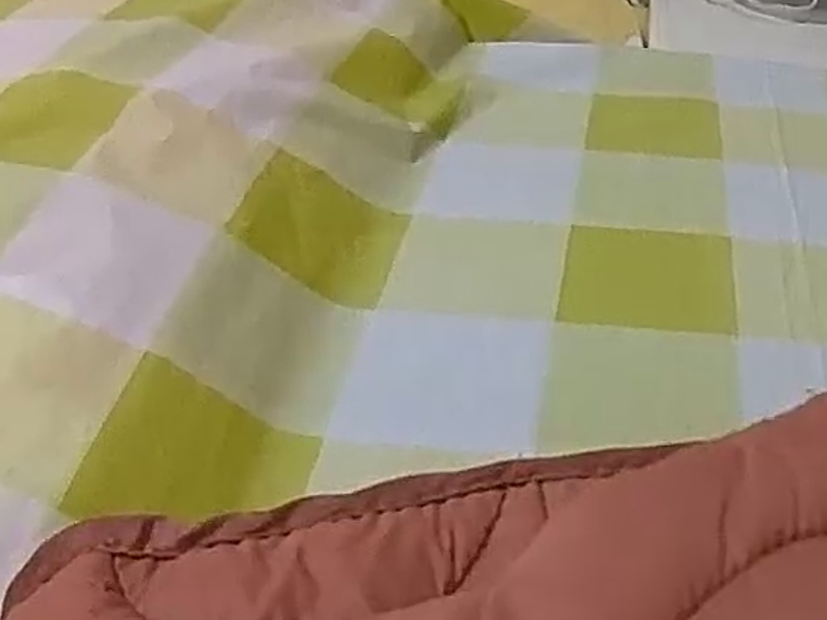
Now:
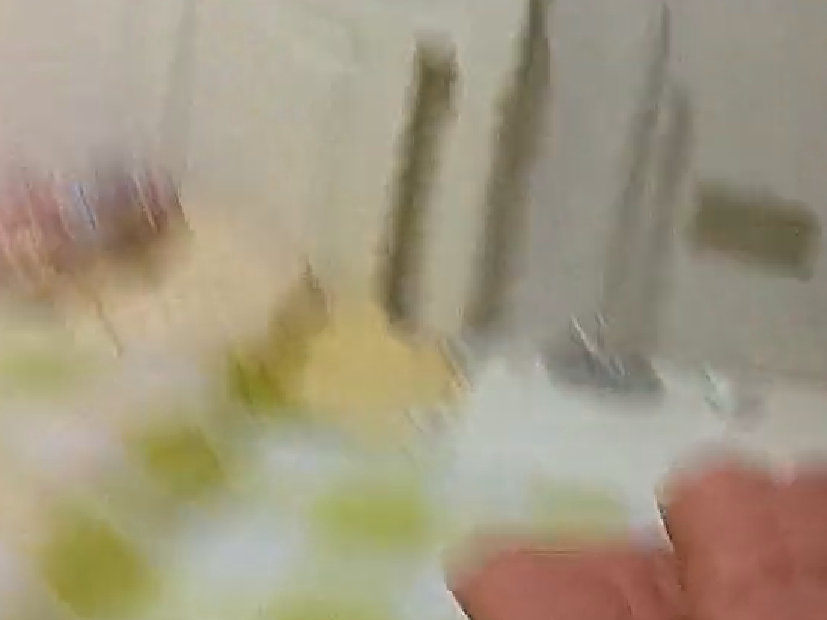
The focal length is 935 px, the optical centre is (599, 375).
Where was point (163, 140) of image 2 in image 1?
out of view
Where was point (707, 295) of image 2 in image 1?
out of view
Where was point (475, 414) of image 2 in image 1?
[676, 47]
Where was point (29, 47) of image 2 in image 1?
out of view
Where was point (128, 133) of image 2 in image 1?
out of view
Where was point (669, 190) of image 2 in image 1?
out of view
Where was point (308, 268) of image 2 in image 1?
out of view
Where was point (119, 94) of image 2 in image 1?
out of view
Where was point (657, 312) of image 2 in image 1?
out of view
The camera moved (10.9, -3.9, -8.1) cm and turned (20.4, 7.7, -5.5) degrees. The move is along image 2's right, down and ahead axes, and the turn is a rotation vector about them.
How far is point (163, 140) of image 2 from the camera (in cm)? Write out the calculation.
Match in image 1: out of view, so can't triangulate
Depth by eye ~ 114.4 cm
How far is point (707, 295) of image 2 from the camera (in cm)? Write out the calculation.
Match in image 1: out of view, so can't triangulate
Depth by eye ~ 127.2 cm
